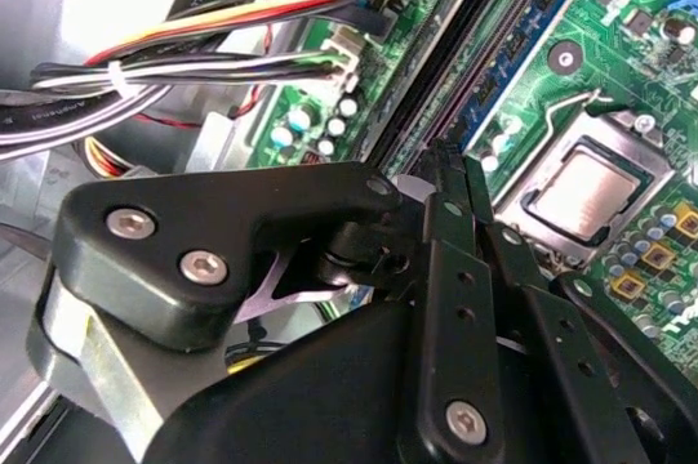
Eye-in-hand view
**Before I do anything, I need to know how wide the processor socket at (583, 186) is. A rough figure will do.**
Just about 6 cm.

